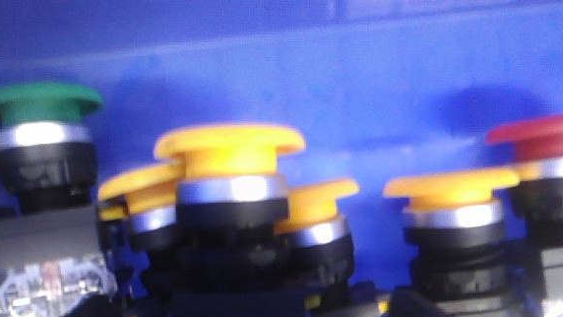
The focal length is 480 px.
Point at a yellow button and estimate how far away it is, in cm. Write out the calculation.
Location: (457, 189)
Edges: (450, 173), (453, 207)
Size in pixels = sqrt((453 - 450)^2 + (207 - 173)^2) = 34 px
Actual size ≈ 1.0 cm
Distance = focal length * actual size / size in pixels = 480 * 1.0 / 34 = 14.1 cm
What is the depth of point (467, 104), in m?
0.174
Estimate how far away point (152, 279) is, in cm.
14.5
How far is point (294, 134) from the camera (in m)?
0.119
